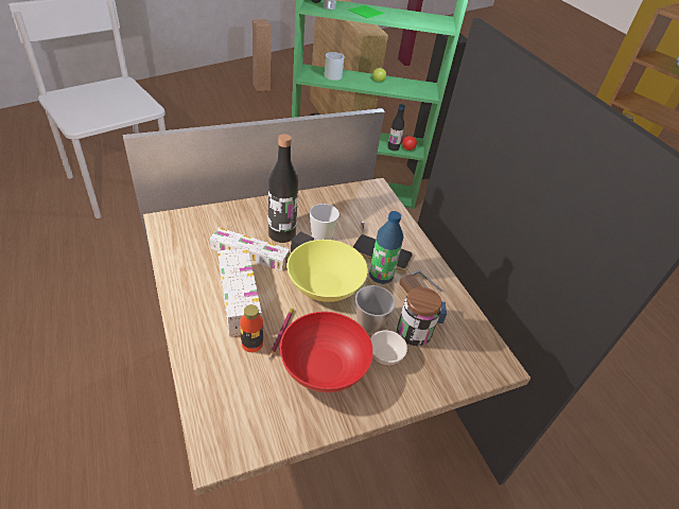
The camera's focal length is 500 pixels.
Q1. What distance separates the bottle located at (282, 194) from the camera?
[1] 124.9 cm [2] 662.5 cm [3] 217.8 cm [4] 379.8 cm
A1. 1

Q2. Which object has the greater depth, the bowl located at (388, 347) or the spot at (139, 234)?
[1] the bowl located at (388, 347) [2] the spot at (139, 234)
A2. 2

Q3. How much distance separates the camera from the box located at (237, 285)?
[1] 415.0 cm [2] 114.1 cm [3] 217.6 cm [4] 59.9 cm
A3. 2

